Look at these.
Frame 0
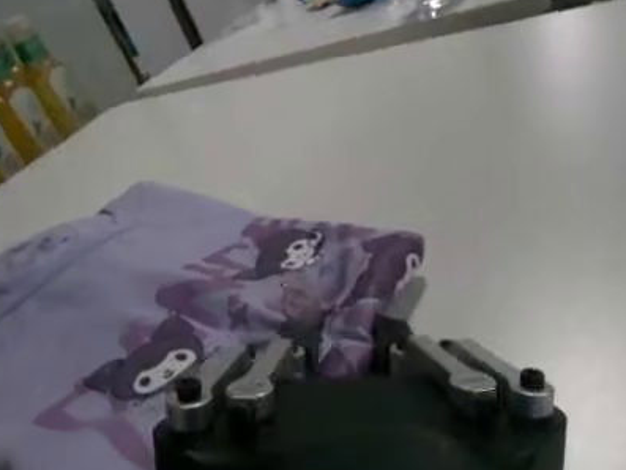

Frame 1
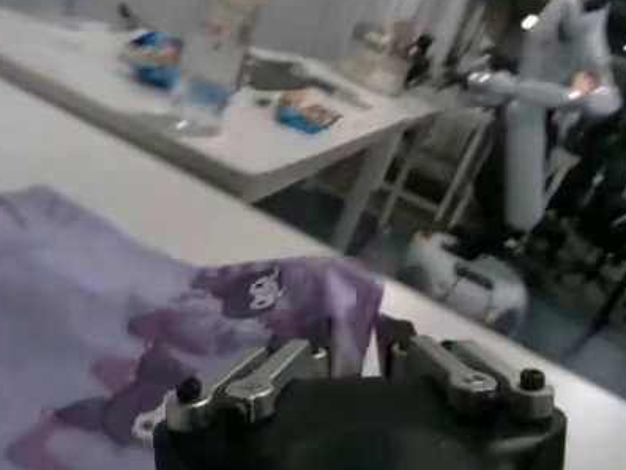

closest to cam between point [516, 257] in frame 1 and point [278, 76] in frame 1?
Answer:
point [278, 76] in frame 1
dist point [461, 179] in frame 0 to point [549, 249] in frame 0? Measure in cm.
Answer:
8.3
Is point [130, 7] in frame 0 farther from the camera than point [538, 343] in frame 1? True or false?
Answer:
False.
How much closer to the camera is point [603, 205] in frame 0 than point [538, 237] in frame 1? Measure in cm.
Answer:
325.5
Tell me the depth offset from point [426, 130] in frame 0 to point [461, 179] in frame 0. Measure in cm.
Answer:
-6.4
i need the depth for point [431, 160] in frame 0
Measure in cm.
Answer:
33.1
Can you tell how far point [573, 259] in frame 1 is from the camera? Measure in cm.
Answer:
357.0
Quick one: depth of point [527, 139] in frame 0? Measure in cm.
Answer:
31.3
